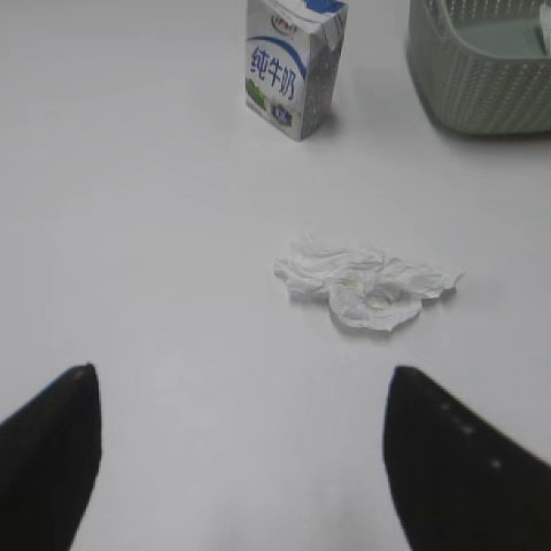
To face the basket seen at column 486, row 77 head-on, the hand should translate seventeen centimetres right and five centimetres up.
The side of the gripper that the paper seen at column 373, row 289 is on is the right.
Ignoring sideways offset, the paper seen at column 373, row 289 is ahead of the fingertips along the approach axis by twenty-five centimetres.
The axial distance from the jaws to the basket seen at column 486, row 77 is thirty centimetres.
